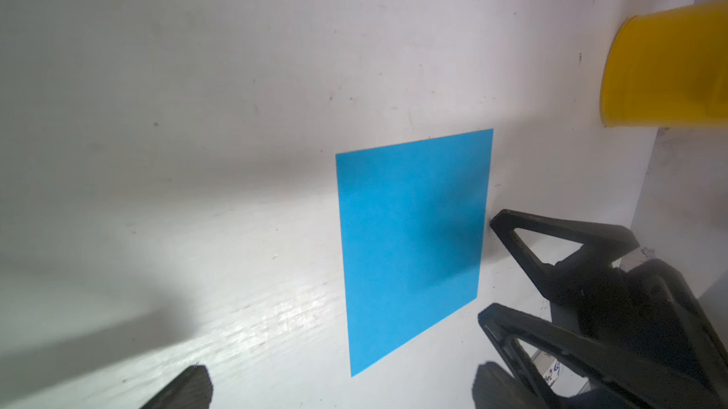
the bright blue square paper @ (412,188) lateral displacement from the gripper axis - Right 3.6 cm.
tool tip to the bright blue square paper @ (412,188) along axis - 7.9 cm.
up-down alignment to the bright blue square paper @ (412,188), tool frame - Up 3.3 cm.
